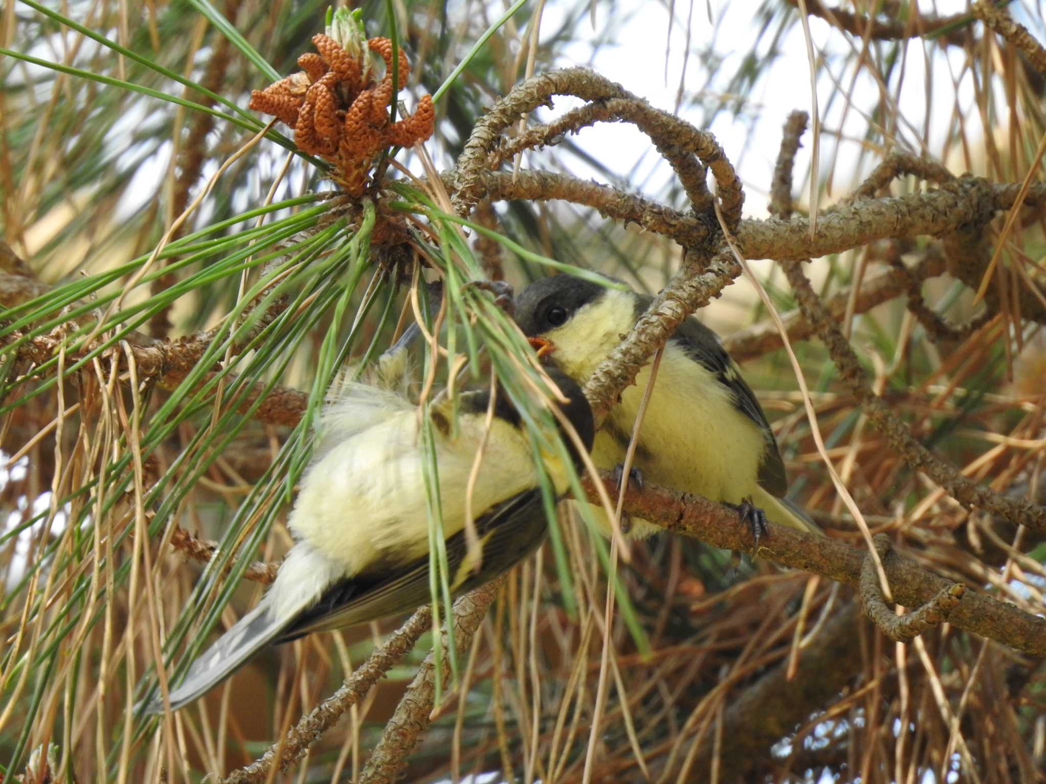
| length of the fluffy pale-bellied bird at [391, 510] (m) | 0.125 |
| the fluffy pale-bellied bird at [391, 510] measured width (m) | 0.052 |
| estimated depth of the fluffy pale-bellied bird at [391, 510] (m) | 0.380 |
